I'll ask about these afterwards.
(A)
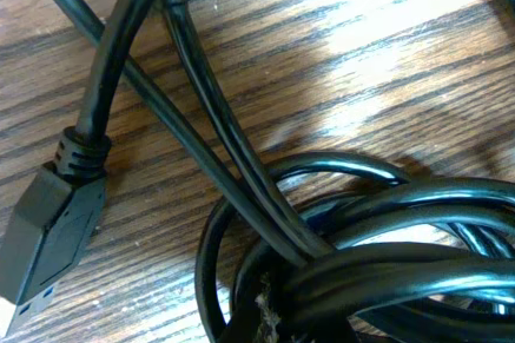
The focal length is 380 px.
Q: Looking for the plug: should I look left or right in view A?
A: left
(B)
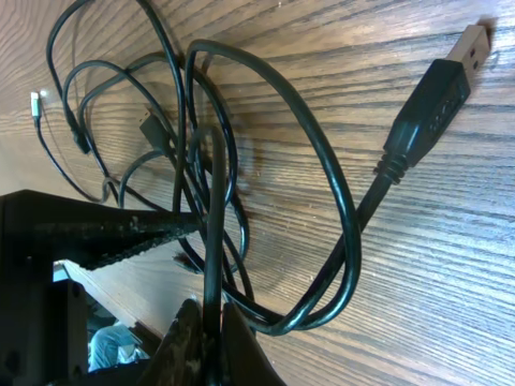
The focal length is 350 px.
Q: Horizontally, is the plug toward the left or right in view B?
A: right
